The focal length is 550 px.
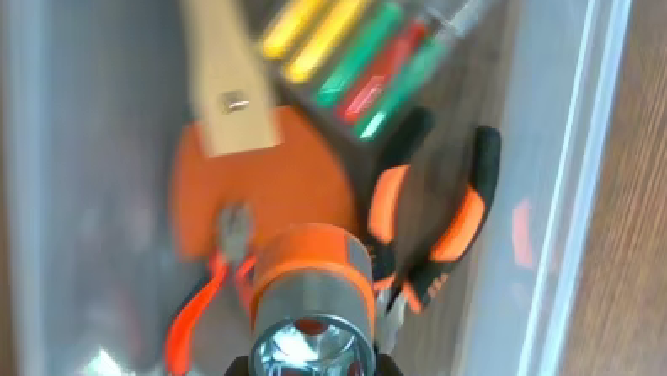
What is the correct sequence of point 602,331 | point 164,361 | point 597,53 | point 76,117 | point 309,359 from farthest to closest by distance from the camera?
point 164,361 > point 76,117 > point 602,331 > point 597,53 > point 309,359

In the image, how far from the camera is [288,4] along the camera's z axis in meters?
0.246

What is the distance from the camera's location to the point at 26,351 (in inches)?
12.88

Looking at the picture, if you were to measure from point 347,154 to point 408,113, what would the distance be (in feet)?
0.109

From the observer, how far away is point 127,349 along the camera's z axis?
0.314 meters

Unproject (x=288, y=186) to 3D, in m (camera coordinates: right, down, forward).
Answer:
(-0.022, -0.001, 0.263)

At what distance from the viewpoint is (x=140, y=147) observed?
0.932ft

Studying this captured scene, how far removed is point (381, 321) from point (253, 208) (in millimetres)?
86

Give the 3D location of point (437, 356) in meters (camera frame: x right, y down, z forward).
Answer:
(0.053, 0.087, 0.284)

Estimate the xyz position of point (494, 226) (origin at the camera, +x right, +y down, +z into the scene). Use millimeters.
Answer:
(77, 19, 265)

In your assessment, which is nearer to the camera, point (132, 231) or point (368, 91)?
point (368, 91)

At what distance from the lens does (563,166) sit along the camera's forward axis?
0.254 m

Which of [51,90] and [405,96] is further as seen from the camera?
[51,90]

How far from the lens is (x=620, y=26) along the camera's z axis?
0.239m

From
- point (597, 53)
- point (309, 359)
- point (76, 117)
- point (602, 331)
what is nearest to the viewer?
point (309, 359)

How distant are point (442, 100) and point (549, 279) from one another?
102mm

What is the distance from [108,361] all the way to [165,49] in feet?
0.605

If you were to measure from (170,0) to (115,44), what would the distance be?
0.038m

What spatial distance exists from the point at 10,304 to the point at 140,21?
0.619ft

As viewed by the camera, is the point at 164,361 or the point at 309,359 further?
the point at 164,361

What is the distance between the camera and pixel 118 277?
304 millimetres

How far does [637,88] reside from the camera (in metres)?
0.243

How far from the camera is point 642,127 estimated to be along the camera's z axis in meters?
0.246
